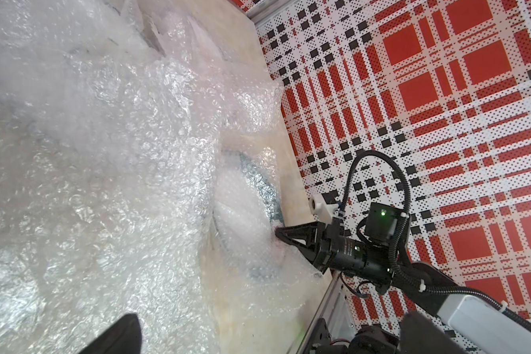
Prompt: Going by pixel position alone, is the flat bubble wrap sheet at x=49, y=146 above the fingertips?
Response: yes

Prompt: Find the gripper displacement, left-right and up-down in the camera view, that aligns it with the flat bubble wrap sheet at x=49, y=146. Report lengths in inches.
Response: left by 7.2 inches / up by 0.3 inches

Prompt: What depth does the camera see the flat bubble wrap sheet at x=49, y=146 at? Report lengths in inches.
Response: 8.8 inches

